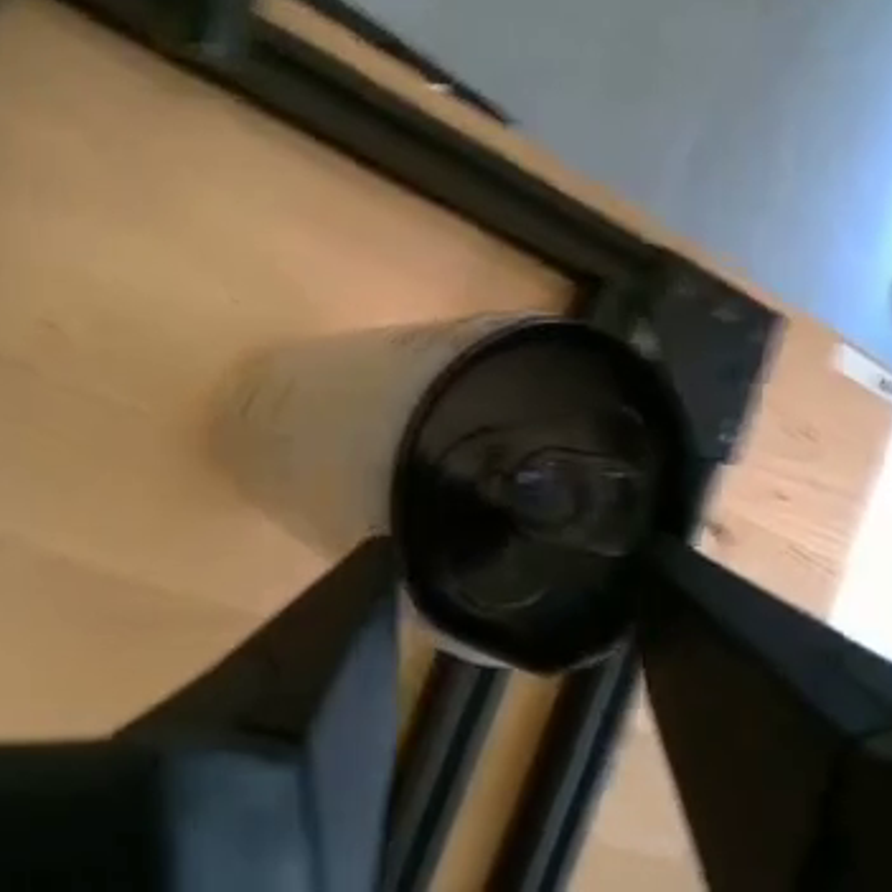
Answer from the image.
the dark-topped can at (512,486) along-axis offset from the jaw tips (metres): 0.013
